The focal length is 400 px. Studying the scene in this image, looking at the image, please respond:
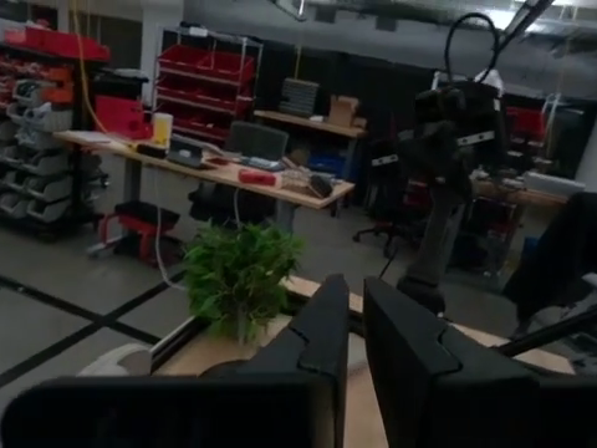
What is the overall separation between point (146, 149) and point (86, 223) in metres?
1.126

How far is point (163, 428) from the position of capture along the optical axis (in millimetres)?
35

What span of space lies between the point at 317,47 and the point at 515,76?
2.338 meters

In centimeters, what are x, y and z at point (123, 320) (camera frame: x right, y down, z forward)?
(-92.5, 51.3, 216.9)

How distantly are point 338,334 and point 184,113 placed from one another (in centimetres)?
504.3

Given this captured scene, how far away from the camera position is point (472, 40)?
4408 millimetres

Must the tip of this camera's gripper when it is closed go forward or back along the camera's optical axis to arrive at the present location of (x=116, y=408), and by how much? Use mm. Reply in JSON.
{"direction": "back", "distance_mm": 74}

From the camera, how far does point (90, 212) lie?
3077 mm

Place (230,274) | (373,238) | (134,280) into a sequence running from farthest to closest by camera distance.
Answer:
1. (373,238)
2. (134,280)
3. (230,274)

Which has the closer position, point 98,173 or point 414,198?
point 98,173

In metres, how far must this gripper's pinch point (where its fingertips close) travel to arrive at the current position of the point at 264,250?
0.592

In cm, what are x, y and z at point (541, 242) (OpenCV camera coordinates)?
(121.7, 9.1, 194.2)

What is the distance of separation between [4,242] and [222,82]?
2.809m

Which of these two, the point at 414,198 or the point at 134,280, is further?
the point at 414,198

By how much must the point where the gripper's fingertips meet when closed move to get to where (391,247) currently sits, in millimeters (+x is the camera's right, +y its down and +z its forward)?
(915, 213, 3885)

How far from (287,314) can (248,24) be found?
471.2 cm

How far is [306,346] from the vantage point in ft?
0.217

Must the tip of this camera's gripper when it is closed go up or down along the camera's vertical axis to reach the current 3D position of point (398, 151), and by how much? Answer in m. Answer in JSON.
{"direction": "up", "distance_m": 0.108}

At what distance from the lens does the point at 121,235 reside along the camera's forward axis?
2.866 metres

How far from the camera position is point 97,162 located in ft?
9.979

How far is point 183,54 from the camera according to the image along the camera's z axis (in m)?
4.804

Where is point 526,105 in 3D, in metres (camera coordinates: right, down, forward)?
(2.180, -1.133, 3.720)

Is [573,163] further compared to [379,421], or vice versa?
[573,163]

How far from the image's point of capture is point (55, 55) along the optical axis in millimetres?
2441

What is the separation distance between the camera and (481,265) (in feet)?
9.973

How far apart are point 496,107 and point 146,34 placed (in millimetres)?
5385

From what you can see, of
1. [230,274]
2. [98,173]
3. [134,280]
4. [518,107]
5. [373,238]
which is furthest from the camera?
[373,238]
